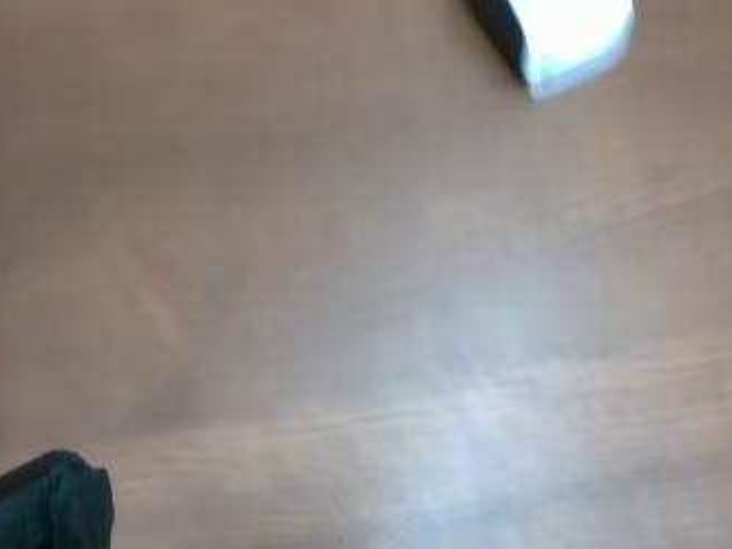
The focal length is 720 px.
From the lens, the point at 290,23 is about 0.542 m away.
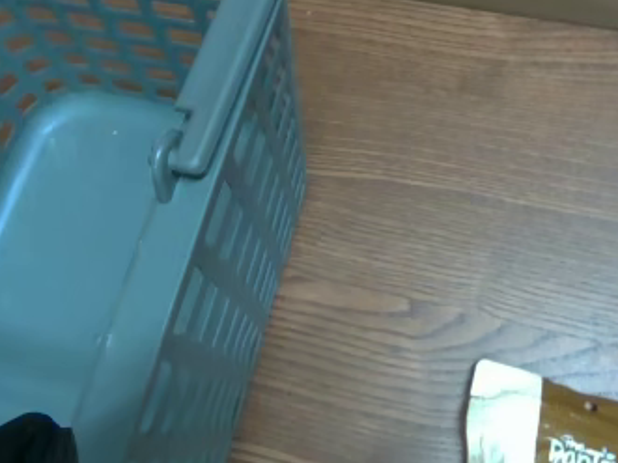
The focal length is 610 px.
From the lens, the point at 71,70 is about 0.471 m away.
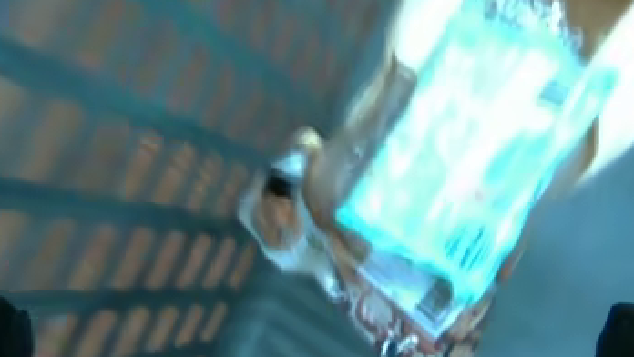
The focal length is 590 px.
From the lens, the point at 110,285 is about 0.227 m away.
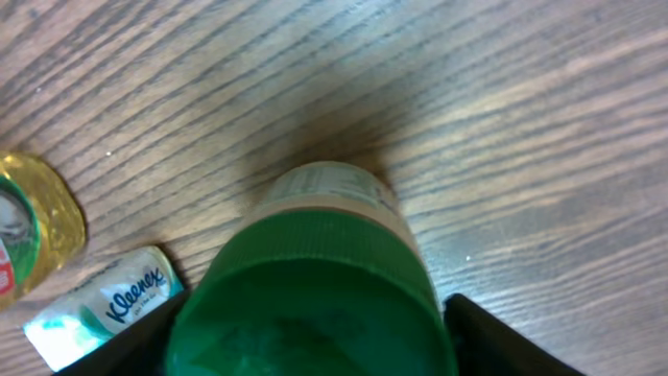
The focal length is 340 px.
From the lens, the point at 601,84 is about 0.132 m away.
